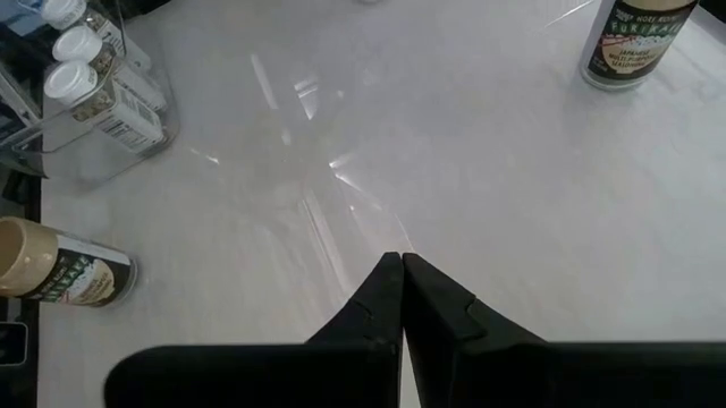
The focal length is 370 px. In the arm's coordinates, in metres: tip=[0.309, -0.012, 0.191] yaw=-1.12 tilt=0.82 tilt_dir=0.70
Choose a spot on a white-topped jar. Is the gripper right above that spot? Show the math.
White-topped jar: at (79, 45)
Spot straight below the gripper: (444, 331)
Gap right in the image ≈ -0.329 m
Gap up in the image ≈ 0.267 m
Image right, in the arm's axes = (cos(yaw), sin(yaw)) = (cos(-1.12), sin(-1.12)) = (0.436, -0.900)
Image up, in the arm's axes = (-sin(yaw), cos(yaw)) = (0.900, 0.436)
Move = gap right · image right + gap up · image up = -0.329 · (0.436, -0.900) + 0.267 · (0.900, 0.436) = (0.097, 0.413) m
Target = tip + move = (0.309, -0.012) + (0.097, 0.413) = (0.406, 0.401) m
Length of the move = √(0.097² + 0.413²) = 0.424 m
Lined up (within 0.02 m)? 0.424 ≥ 0.02, so no
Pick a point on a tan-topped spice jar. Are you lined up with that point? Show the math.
Tan-topped spice jar: at (59, 270)
Spot straight below the gripper: (444, 331)
Gap right in the image ≈ -0.294 m
Gap up in the image ≈ 0.044 m
Image right, in the arm's axes = (cos(yaw), sin(yaw)) = (cos(-1.12), sin(-1.12)) = (0.436, -0.900)
Image up, in the arm's axes = (-sin(yaw), cos(yaw)) = (0.900, 0.436)
Move = gap right · image right + gap up · image up = -0.294 · (0.436, -0.900) + 0.044 · (0.900, 0.436) = (-0.089, 0.284) m
Target = tip + move = (0.309, -0.012) + (-0.089, 0.284) = (0.220, 0.272) m
Length of the move = √((-0.089)² + 0.284²) = 0.298 m
Lined up (within 0.02 m)? 0.298 ≥ 0.02, so no
